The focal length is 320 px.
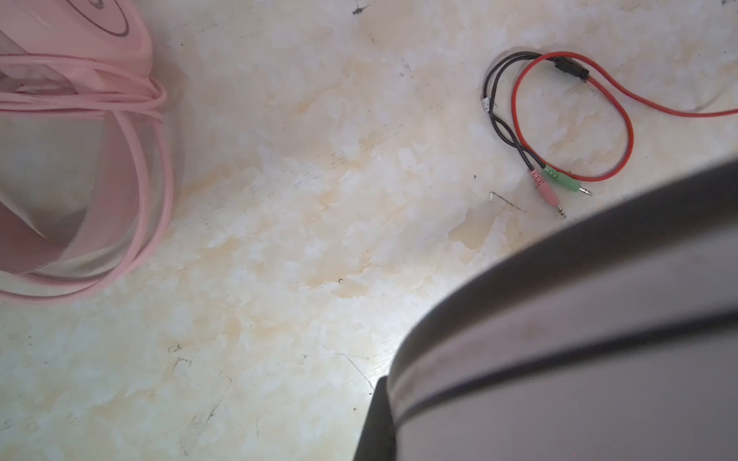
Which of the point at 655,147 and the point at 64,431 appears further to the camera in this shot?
the point at 64,431

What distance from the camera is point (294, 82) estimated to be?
26.1 centimetres

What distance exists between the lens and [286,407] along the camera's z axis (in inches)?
11.19

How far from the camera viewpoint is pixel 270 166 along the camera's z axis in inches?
10.55

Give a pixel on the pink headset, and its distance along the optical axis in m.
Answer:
(64,1), 0.189 m

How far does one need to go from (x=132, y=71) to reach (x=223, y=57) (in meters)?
0.064

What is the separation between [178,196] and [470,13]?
0.904 ft

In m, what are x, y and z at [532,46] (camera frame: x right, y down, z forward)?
(0.139, -0.145, 0.250)

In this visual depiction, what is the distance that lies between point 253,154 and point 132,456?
0.819ft

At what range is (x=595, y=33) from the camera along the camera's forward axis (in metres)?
0.246

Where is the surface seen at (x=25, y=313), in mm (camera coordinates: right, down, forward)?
(-266, 60, 286)

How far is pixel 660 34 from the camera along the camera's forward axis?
24.4 cm

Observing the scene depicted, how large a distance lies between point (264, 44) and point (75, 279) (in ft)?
0.748

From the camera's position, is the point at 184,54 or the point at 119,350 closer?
the point at 184,54

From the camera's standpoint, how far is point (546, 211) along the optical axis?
0.261 m

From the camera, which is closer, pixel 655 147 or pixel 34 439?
pixel 655 147

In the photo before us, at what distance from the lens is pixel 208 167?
0.270m

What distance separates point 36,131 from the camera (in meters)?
0.274
